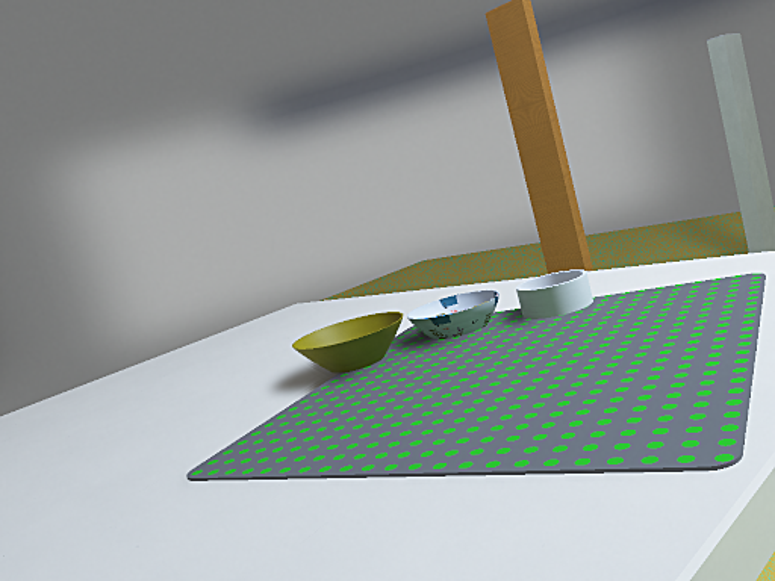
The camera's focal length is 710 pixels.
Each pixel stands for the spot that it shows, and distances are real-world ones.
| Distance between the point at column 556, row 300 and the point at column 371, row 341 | 14 cm |
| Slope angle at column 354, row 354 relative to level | 49 degrees |
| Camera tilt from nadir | 82 degrees |
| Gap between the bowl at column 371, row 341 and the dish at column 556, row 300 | 9 cm |
